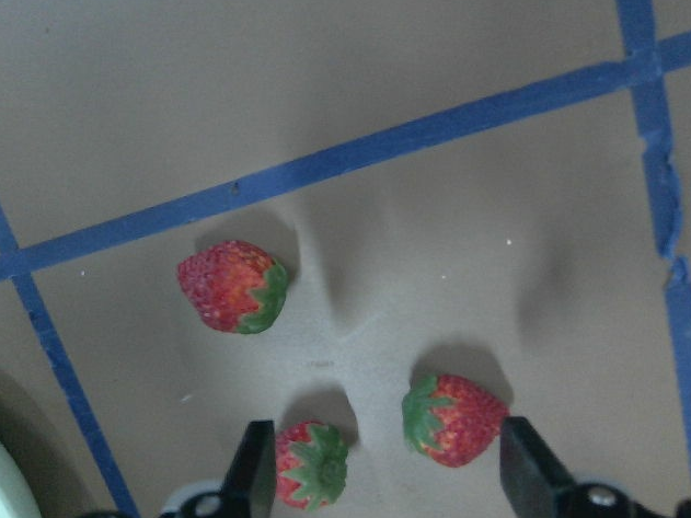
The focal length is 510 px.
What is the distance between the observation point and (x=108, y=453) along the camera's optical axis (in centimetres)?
22.1

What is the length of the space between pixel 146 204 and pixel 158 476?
0.120m

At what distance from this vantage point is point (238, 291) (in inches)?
6.63

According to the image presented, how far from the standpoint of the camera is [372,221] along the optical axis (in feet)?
0.585

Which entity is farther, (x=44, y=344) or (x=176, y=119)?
(x=44, y=344)

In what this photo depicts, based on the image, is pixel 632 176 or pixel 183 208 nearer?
pixel 632 176

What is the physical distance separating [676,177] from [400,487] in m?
0.152

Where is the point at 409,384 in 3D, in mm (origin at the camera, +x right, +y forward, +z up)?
(24, 194, -48)

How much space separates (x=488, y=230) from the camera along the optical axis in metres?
0.173

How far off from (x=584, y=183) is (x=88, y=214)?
178mm

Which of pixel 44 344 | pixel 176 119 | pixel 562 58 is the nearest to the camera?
pixel 562 58

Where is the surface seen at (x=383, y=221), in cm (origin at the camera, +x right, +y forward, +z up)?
(1.3, 17.8, 1.3)

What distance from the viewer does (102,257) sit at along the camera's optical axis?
0.197m

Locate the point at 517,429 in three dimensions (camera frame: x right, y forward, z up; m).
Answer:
(0.048, 0.141, -0.048)

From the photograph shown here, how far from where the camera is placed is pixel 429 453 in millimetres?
171

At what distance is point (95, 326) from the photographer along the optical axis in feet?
0.675

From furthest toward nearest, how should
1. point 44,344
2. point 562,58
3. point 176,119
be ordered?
point 44,344, point 176,119, point 562,58

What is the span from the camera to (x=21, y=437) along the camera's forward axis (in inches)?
8.86

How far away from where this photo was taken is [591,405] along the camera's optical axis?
0.609ft

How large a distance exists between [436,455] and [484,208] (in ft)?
0.277

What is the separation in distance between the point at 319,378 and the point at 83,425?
0.354 ft

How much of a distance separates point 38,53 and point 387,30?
0.402ft
